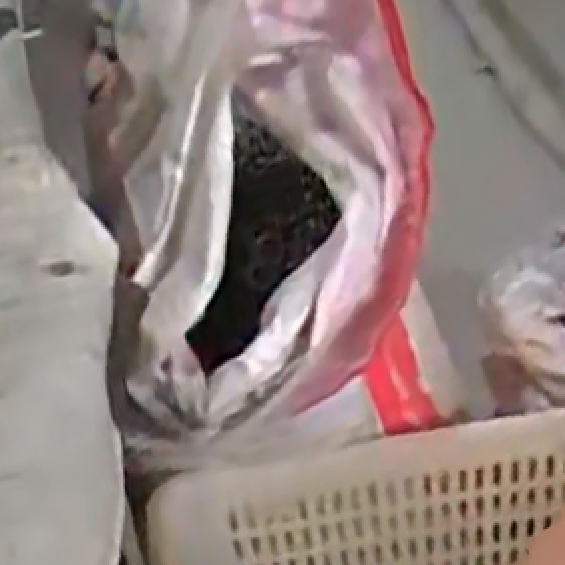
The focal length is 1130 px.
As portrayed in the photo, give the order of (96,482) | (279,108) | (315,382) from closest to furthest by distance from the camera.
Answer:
1. (96,482)
2. (315,382)
3. (279,108)

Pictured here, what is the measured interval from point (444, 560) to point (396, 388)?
197 millimetres

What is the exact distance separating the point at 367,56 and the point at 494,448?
362 mm

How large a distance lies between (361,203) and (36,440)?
1.184 ft

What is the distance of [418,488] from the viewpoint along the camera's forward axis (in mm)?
1042

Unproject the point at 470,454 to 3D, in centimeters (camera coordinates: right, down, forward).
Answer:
(16.9, 15.5, 101.6)

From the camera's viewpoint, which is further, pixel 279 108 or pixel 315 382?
pixel 279 108

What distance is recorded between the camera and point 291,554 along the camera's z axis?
1.04m

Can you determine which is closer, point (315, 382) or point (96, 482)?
point (96, 482)

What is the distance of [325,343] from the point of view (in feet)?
2.85

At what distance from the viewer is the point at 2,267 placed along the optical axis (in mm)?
747

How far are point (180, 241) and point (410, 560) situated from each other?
0.41 meters

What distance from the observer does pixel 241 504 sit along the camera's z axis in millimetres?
1010

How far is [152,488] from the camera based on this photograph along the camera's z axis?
3.306ft

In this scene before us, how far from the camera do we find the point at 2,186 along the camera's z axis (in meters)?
0.85

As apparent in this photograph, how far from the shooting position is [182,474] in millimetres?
1003

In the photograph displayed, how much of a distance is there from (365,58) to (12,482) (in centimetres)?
52.7

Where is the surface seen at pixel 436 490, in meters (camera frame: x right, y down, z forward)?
(0.144, 0.194, 1.050)

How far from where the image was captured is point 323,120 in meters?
1.02

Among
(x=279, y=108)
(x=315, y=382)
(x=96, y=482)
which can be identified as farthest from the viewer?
(x=279, y=108)

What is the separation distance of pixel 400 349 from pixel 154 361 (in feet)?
0.81

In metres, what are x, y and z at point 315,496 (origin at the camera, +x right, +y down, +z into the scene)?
(0.030, 0.193, 1.011)
